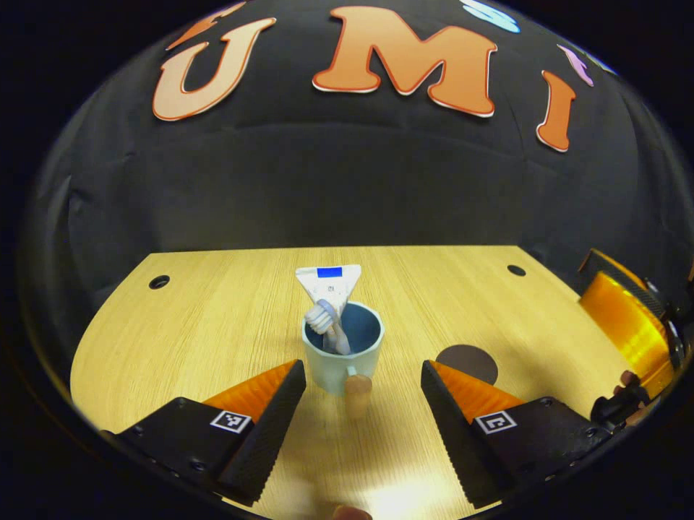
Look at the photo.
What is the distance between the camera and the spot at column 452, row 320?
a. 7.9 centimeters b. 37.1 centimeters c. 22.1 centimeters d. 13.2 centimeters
b. 37.1 centimeters
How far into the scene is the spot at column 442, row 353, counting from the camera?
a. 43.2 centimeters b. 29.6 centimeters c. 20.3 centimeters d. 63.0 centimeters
b. 29.6 centimeters
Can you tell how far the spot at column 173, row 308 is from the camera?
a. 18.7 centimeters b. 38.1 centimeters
b. 38.1 centimeters
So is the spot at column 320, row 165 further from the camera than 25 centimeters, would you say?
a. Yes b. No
a. Yes
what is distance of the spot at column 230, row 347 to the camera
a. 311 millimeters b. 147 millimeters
a. 311 millimeters
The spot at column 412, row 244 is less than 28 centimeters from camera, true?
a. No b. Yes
a. No
